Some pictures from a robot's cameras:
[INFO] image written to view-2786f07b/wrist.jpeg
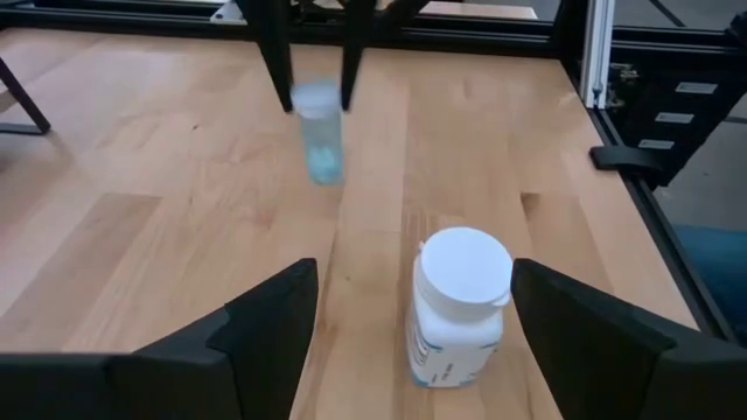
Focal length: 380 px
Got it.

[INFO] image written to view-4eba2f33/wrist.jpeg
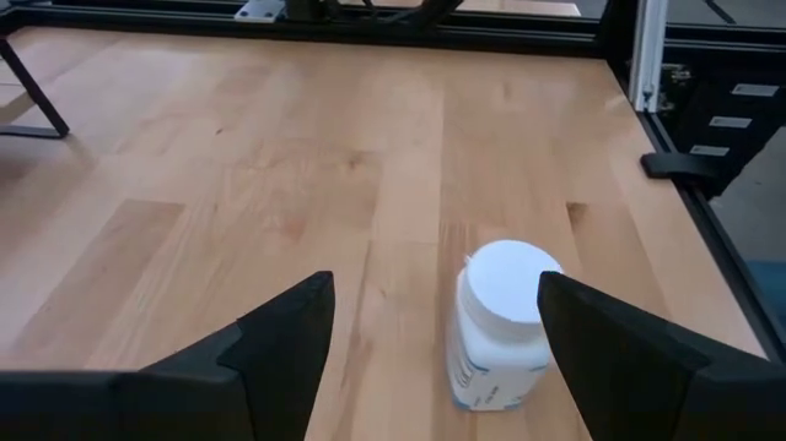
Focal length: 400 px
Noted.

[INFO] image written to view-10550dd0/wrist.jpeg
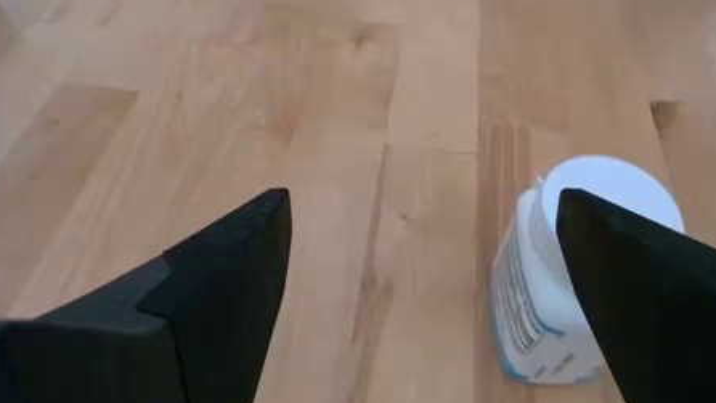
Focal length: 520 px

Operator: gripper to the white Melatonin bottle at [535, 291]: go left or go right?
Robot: right
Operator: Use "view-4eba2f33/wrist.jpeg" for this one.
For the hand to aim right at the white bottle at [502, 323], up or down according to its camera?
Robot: down
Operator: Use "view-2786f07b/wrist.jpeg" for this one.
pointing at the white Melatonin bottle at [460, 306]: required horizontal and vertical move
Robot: 2.2 cm right, then 2.9 cm down
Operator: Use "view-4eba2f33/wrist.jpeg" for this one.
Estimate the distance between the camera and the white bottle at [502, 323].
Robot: 14.4 cm
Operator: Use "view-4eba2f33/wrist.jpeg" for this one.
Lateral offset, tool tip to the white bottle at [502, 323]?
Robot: 2.9 cm right
